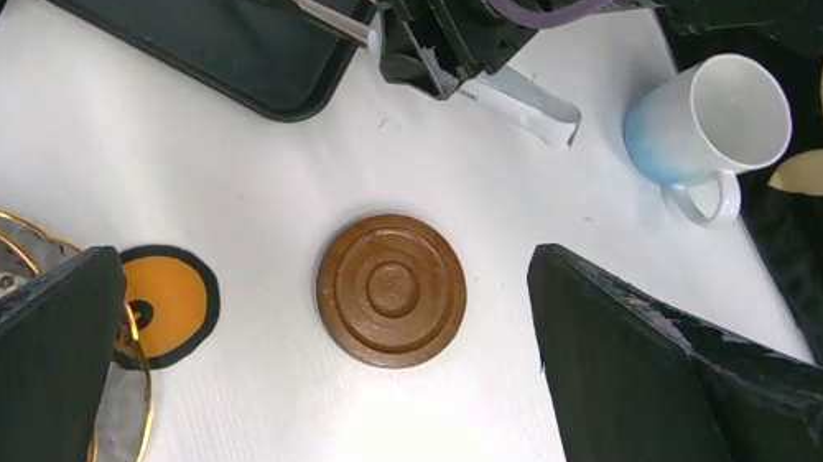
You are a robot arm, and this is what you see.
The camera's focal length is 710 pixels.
Prompt: Is the right half of the image free of the white mug?
(A) yes
(B) no
Response: B

Prompt: With pixel x increasing to the right, is the white mug's x-coordinate minus the image centre's x positive or negative?
(A) positive
(B) negative
Response: A

